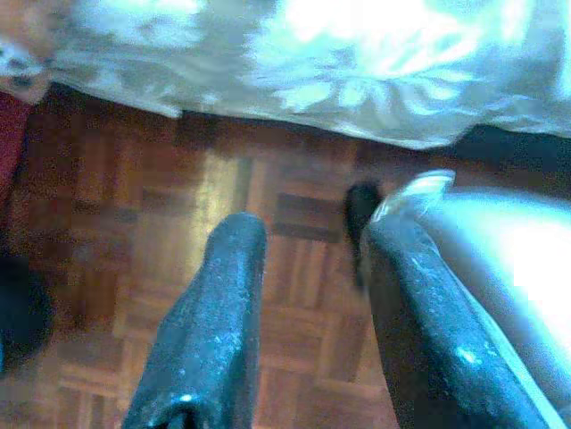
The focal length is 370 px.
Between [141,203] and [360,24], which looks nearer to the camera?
[360,24]

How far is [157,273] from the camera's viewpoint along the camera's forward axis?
69.2 centimetres

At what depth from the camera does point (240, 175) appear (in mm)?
653

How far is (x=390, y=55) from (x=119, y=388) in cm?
80.9

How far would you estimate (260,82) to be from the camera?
35.9 centimetres

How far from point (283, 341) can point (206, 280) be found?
65.8 cm

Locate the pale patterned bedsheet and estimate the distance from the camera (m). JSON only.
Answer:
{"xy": [357, 63], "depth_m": 0.293}

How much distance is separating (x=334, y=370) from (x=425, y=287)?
2.266 ft

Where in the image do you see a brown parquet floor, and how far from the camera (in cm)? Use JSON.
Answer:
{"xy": [160, 222], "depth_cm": 68.0}

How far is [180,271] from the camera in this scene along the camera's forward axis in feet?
2.253

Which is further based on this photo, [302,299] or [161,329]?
[302,299]

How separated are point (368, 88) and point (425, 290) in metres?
0.309

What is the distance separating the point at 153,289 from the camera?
699 mm

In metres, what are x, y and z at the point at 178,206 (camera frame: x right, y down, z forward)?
(-0.205, -0.021, 0.671)

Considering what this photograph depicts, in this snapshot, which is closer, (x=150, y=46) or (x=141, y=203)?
(x=150, y=46)

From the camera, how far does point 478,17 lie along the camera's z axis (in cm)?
24.2

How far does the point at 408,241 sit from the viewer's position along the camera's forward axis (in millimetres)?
80

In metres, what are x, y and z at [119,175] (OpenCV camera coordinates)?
(-0.322, -0.080, 0.678)

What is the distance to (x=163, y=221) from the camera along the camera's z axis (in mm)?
678
